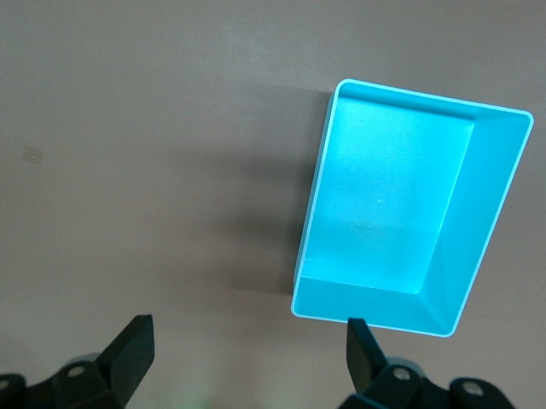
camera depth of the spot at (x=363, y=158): 50.4cm
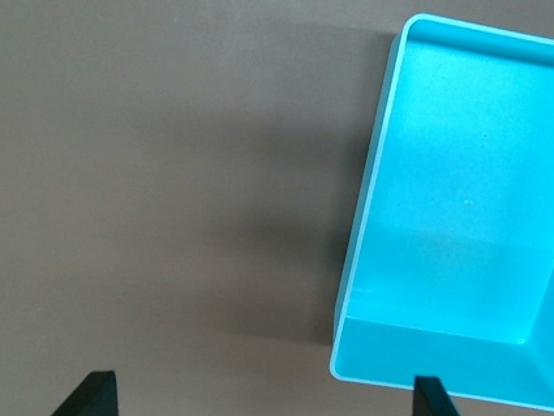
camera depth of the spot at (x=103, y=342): 57.5cm
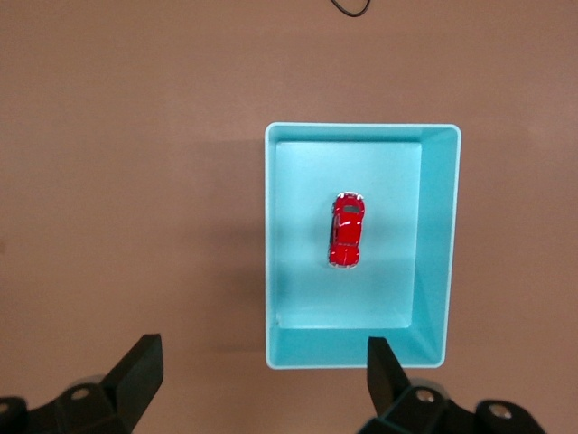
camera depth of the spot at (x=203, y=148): 52.2cm
